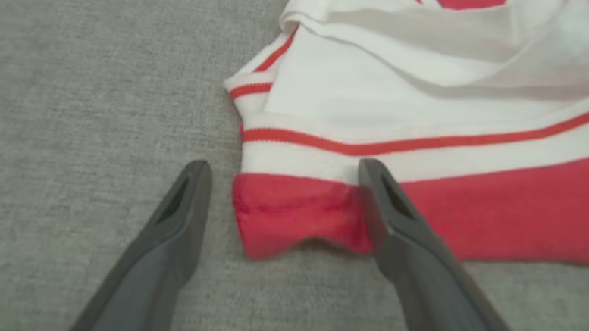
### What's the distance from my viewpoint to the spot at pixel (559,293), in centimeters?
10.7

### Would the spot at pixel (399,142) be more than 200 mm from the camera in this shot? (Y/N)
N

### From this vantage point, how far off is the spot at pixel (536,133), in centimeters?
12.2

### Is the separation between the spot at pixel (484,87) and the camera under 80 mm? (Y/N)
N

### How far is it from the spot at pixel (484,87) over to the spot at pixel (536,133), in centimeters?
2.2

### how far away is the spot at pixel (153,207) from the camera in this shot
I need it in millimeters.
99

